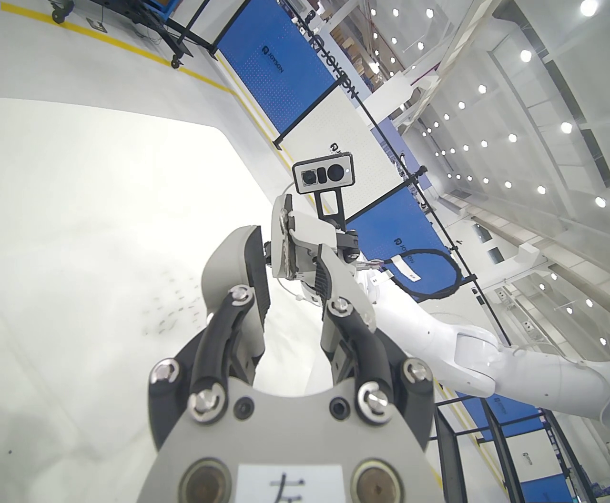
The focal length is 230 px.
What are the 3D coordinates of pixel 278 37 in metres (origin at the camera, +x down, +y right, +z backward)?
(-2.619, -0.223, -2.654)

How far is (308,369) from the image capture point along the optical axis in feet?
1.501

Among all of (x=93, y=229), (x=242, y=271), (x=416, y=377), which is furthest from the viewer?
(x=93, y=229)

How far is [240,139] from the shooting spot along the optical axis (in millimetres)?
2376

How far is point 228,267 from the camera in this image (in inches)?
4.01

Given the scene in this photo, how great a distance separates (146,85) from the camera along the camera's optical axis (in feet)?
5.146

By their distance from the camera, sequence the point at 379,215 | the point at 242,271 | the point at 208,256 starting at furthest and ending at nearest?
the point at 379,215 → the point at 208,256 → the point at 242,271

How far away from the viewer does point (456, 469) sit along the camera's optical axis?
149.2cm

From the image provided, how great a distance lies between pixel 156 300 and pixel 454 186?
754.0 cm

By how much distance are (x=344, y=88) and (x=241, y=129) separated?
1466 mm

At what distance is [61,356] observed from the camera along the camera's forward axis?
0.620 ft

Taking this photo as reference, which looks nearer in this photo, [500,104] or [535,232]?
[500,104]

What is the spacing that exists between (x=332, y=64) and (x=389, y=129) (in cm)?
247.1

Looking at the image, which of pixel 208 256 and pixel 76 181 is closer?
pixel 76 181

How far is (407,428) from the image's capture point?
0.185ft

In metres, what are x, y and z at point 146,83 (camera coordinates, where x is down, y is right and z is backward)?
(-1.237, -1.100, -1.583)

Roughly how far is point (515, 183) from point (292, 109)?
5.247 metres

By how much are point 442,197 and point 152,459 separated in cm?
743.3

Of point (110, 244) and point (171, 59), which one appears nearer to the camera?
point (110, 244)

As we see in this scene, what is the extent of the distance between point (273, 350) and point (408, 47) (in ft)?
23.619

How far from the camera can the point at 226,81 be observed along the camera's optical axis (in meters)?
2.856

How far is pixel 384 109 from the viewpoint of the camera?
4.619 metres

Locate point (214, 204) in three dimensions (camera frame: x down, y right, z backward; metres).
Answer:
(-0.095, -0.164, -0.454)
